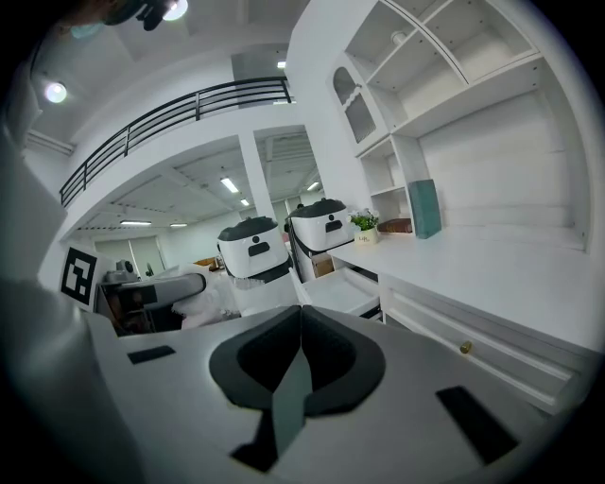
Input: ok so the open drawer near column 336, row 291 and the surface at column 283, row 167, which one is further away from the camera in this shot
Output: The surface at column 283, row 167, by depth.
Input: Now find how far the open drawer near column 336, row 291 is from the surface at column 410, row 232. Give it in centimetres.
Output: Just about 48.8 centimetres.
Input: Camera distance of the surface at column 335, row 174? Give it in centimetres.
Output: 154.1 centimetres from the camera.
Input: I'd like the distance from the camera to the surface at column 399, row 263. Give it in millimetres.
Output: 414 millimetres or so.
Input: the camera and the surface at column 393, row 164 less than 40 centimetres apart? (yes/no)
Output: no
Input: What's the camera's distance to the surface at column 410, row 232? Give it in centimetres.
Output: 61.1 centimetres, roughly.
